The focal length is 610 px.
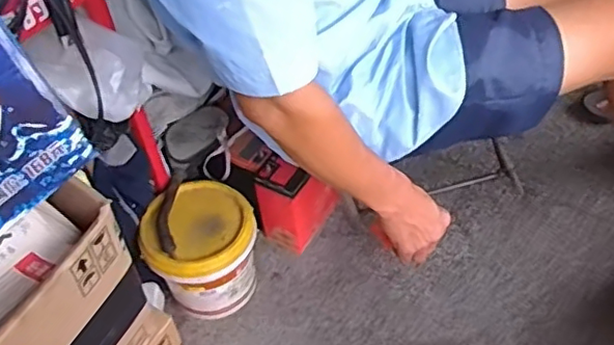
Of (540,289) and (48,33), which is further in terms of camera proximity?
(540,289)

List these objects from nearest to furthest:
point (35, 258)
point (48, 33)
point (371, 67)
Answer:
point (35, 258) → point (48, 33) → point (371, 67)

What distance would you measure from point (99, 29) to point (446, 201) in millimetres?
677

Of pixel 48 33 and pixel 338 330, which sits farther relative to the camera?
pixel 338 330

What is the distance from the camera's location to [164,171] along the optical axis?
97.4 centimetres

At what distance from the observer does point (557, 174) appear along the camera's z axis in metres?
1.17

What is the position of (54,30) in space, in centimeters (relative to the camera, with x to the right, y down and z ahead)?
(-29.4, -16.5, 70.4)

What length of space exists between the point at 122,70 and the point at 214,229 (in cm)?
27.8

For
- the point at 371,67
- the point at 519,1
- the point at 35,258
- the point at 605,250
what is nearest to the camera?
the point at 35,258

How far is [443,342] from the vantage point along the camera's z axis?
953mm

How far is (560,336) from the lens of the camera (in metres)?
0.95

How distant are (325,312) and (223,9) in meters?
0.58

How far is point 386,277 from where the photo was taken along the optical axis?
3.385 ft

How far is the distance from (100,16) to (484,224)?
0.73 metres

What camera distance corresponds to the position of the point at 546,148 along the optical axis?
1.21 meters

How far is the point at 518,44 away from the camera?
771 millimetres

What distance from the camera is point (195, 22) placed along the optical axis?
0.62 metres

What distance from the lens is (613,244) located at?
3.467 ft

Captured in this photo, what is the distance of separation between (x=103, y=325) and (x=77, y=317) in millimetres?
51

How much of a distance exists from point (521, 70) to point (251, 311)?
1.881 ft

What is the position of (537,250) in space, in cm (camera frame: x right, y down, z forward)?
(40.4, 13.7, 105.9)

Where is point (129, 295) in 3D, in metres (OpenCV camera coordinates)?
(-0.188, 0.130, 0.640)

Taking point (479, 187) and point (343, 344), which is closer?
point (343, 344)
